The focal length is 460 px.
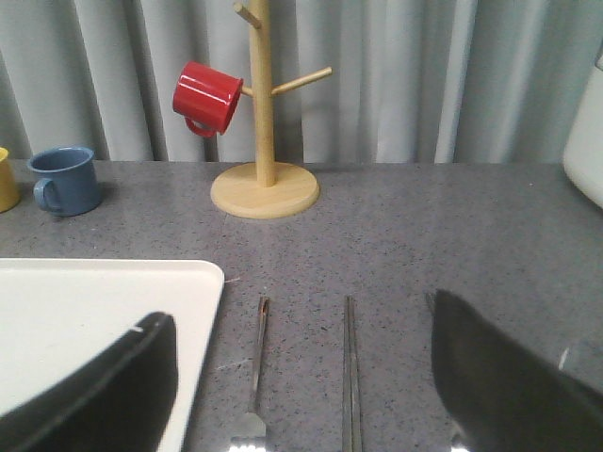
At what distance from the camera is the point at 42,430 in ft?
0.22

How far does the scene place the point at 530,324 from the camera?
426 mm

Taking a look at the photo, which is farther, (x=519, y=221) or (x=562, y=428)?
(x=519, y=221)

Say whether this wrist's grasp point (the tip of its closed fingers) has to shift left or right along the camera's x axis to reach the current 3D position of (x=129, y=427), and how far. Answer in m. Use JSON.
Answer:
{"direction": "left", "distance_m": 0.035}

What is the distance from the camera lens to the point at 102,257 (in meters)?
0.52

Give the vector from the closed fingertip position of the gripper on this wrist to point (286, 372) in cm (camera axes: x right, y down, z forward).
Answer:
(-1.3, 9.7, 26.4)

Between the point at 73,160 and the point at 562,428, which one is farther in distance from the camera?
the point at 73,160

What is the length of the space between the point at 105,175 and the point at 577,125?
0.66 meters

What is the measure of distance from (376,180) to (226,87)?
10.05 inches

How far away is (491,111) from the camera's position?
703 millimetres

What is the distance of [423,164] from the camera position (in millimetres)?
726

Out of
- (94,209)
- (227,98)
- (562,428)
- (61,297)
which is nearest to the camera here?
(562,428)

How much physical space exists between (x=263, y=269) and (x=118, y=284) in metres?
0.15

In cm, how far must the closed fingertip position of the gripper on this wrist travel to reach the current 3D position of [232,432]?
25.7

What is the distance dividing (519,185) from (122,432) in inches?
26.65

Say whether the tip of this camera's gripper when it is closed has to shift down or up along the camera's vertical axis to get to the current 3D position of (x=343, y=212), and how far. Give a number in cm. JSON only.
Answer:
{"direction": "up", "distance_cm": 3.6}

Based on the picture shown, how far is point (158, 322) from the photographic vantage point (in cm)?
10.5

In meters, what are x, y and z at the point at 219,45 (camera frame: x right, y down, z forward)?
(-0.115, -0.245, 0.675)

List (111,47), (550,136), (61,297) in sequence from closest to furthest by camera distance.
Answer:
(61,297) → (111,47) → (550,136)

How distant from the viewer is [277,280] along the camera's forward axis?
0.48 meters

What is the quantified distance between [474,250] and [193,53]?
48.1cm

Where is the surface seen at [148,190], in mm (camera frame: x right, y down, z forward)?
(-211, -34, 654)

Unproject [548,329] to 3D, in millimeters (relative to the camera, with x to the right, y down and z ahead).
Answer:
(224, 102, 420)

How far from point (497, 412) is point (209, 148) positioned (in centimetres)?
70.9

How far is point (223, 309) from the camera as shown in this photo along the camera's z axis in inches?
17.53

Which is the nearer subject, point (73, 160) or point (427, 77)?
point (73, 160)

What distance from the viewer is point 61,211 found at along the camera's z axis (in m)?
0.59
